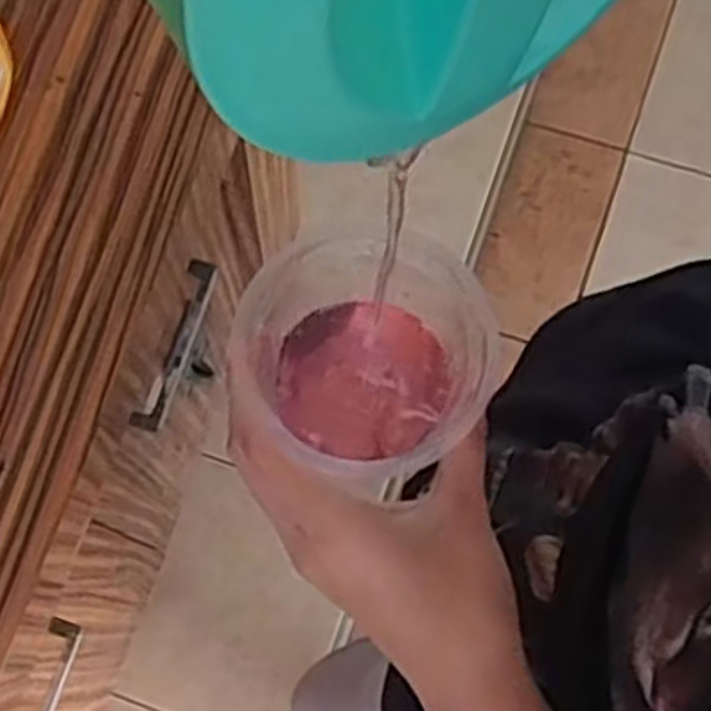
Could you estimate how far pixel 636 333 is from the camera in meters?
0.459

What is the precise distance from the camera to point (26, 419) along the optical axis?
61.5cm

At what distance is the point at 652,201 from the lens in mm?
1399

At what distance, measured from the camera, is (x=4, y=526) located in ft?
1.962

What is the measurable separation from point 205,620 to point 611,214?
74.7 cm

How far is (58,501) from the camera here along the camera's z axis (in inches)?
24.01

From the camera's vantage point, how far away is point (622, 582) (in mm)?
323

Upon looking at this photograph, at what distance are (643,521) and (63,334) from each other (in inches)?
16.40

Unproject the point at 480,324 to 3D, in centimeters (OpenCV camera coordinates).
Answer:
(4.2, -1.0, 35.7)

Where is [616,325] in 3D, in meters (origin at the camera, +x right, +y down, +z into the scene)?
(0.119, -0.012, 0.488)

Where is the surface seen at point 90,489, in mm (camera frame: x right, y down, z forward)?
(-169, 86, 628)

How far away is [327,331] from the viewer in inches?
15.60

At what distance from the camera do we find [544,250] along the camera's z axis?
138.2cm

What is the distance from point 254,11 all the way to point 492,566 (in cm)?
21.7

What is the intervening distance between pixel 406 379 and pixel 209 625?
2.709 ft

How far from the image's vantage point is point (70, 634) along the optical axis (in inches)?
28.16
